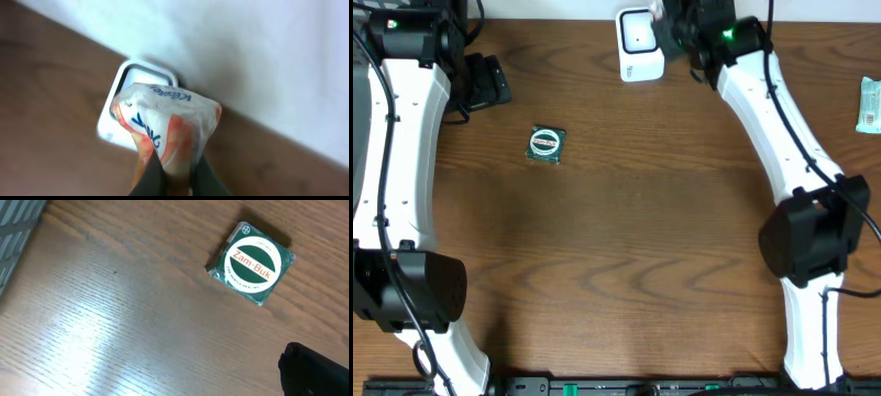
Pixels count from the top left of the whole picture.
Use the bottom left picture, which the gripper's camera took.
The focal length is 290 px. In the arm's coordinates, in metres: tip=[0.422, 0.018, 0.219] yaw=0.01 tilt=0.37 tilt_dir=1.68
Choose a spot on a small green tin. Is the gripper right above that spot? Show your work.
Small green tin: at (253, 263)
Where the gripper would land: (143, 269)
Gap right in the picture ~ 0.109 m
Gap up in the picture ~ 0.012 m
Picture right, in the arm's axes = (cos(yaw), sin(yaw)) = (cos(0.01), sin(0.01)) = (1.000, 0.010)
Picture up, in the arm's axes = (-sin(yaw), cos(yaw)) = (-0.010, 1.000)
Move = gap right * picture right + gap up * picture up = 0.109 * (1.000, 0.010) + 0.012 * (-0.010, 1.000) = (0.109, 0.013) m
Goal = tip + move = (0.422, 0.018) + (0.109, 0.013) = (0.531, 0.031) m
Length of the move = sqrt(0.109**2 + 0.013**2) = 0.110 m
Lined up (within 0.02 m)? 0.110 >= 0.02, so no
